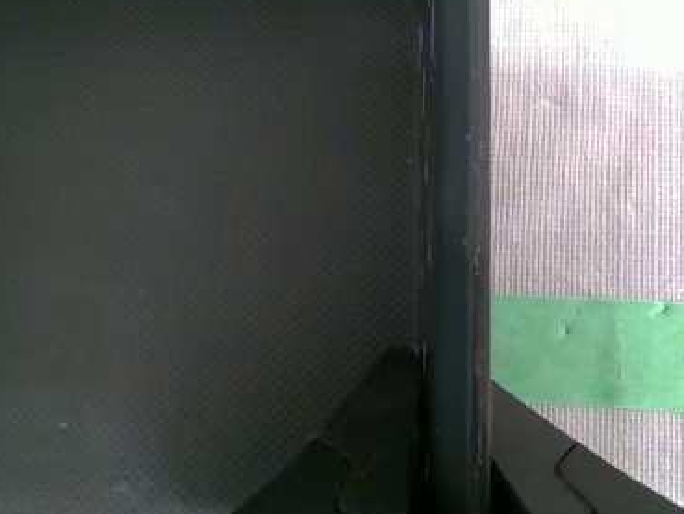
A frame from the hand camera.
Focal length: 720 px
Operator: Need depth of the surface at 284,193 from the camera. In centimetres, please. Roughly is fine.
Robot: 13 centimetres
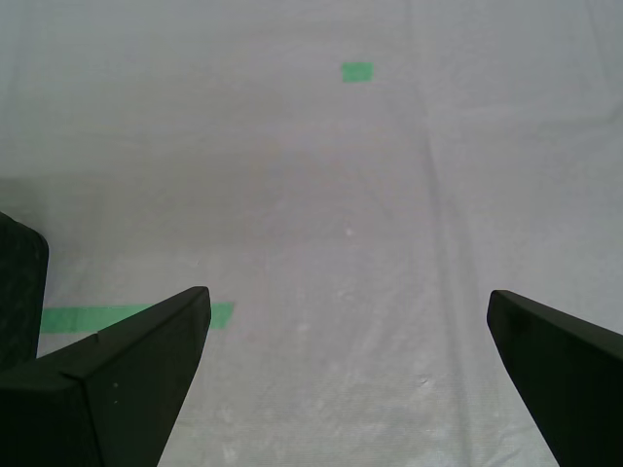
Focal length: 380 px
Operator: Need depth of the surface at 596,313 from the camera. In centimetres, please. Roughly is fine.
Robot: 28 centimetres
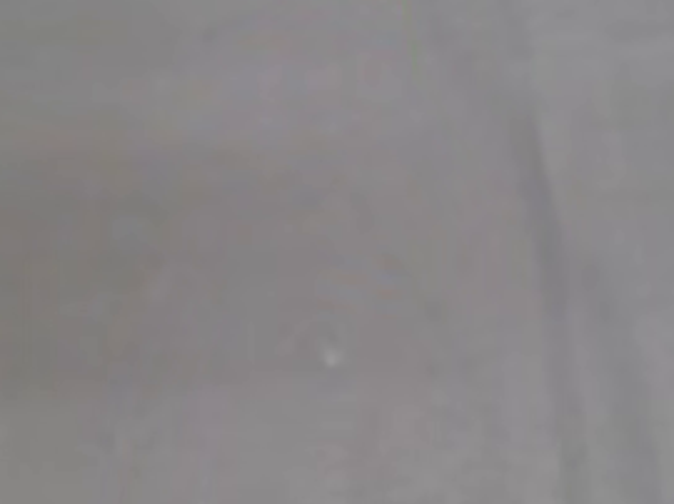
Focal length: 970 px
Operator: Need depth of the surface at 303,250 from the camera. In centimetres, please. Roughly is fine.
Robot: 31 centimetres
